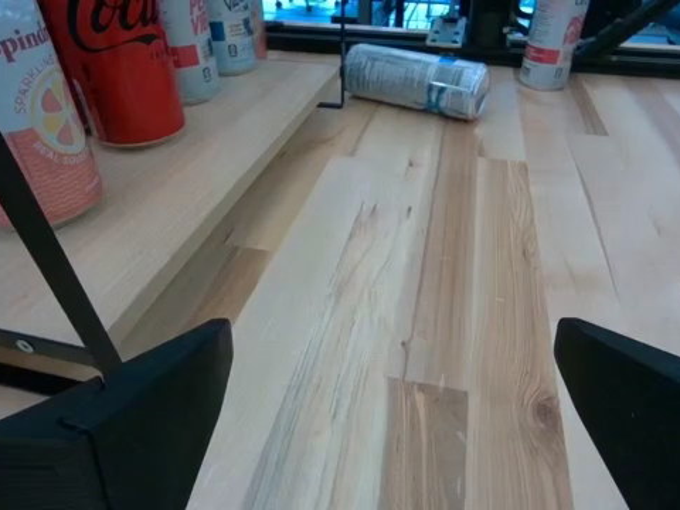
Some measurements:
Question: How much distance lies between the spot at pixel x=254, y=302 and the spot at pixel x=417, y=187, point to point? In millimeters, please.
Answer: They're about 176 millimeters apart.

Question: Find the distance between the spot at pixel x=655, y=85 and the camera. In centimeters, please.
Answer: About 59.0 centimeters from the camera.

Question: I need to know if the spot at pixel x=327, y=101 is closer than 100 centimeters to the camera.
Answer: Yes.

